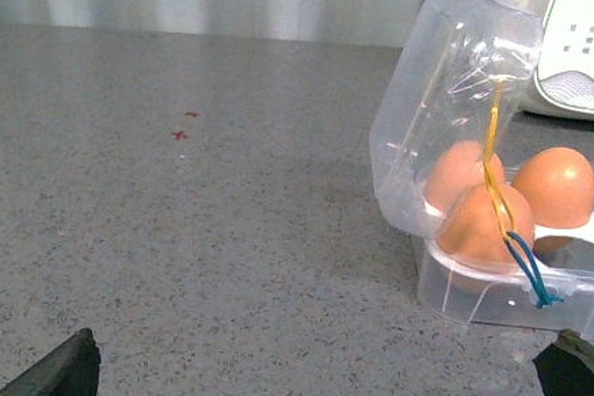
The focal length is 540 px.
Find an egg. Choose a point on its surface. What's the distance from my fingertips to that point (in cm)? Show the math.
Where the fingertips would meet: pixel (318, 349), depth ~ 10.2 cm
Egg: pixel (556, 181), depth ~ 27.4 cm
Forward = object depth - fingertip depth = 27.4 - 10.2 = 17.2 cm
Right of the fingertips ~ 13.7 cm
Down from the fingertips ~ -4.9 cm
Straight-line distance = sqrt(forward**2 + right**2 + down**2) = sqrt(17.2**2 + 13.7**2 + (-4.9)**2) = 22.5 cm
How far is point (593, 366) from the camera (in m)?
0.087
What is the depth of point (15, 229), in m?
0.307
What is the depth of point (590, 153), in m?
0.453
